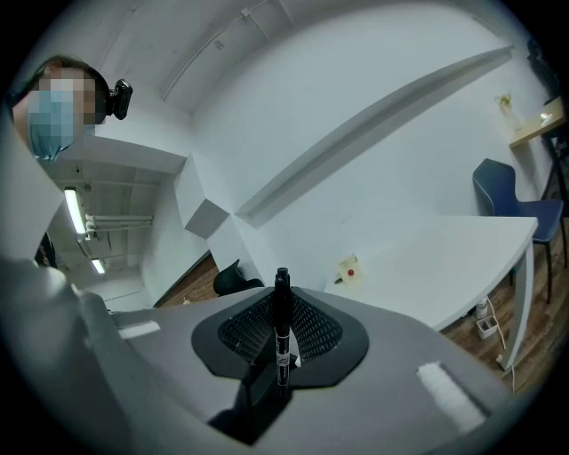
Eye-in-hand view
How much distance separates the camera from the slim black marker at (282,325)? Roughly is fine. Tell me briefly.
Maybe 4 inches.
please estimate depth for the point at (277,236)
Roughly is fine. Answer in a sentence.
It's roughly 38 inches from the lens.
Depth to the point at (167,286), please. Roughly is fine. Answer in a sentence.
That's 69 inches.
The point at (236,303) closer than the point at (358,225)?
Yes
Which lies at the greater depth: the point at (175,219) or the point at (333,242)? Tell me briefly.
Farther: the point at (175,219)
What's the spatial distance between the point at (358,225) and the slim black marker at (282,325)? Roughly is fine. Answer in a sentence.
I get 31 inches.
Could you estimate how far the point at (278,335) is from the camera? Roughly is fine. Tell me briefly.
About 4 inches.
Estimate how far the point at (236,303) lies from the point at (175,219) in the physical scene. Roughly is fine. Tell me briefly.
Looks like 77 inches.
